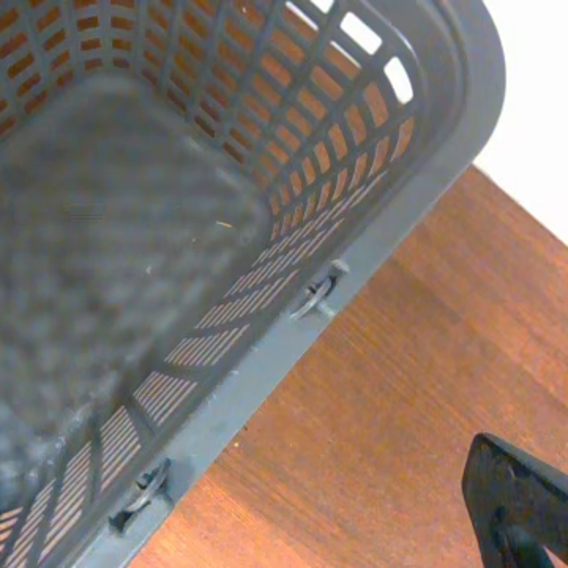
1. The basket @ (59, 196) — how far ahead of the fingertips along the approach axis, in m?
0.374
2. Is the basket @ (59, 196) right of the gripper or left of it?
left
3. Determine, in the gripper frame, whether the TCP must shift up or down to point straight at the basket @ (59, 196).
down
